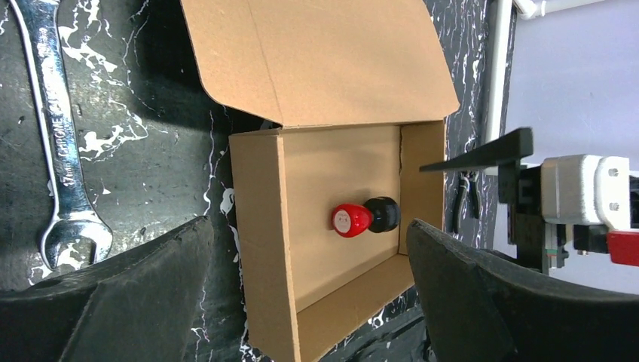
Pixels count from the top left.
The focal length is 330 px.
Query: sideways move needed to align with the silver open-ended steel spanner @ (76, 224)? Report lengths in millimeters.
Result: 135 millimeters left, more or less.
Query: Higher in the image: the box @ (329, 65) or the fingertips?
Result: In the image, the box @ (329, 65) appears higher than the fingertips.
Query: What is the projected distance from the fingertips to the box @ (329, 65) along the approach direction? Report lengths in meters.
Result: It's 0.154 meters.
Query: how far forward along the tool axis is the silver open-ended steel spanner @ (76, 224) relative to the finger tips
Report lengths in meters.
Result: Estimated 0.019 meters.
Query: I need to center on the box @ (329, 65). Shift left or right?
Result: For the box @ (329, 65), it's right.
